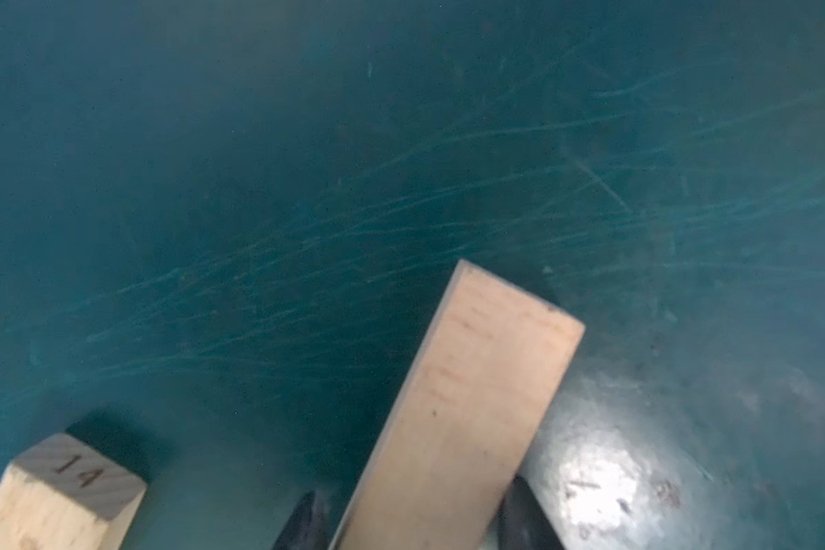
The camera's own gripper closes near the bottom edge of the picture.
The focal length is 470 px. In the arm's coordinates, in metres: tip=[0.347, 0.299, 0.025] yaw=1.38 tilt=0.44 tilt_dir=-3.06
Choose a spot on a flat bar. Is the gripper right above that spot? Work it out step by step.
Flat bar: at (457, 429)
Spot straight below the gripper: (385, 515)
Gap right in the image ~ 0.015 m
Gap up in the image ~ 0.019 m
Image right, in the arm's axes = (cos(yaw), sin(yaw)) = (cos(1.38), sin(1.38)) = (0.190, 0.982)
Image up, in the arm's axes = (-sin(yaw), cos(yaw)) = (-0.982, 0.190)
Move = gap right * image right + gap up * image up = 0.015 * (0.190, 0.982) + 0.019 * (-0.982, 0.190) = (-0.016, 0.018) m
Goal = tip + move = (0.347, 0.299) + (-0.016, 0.018) = (0.331, 0.317) m
Distance to move = sqrt((-0.016)**2 + 0.018**2) = 0.024 m
Lined up (within 0.02 m)? 0.024 >= 0.02, so no
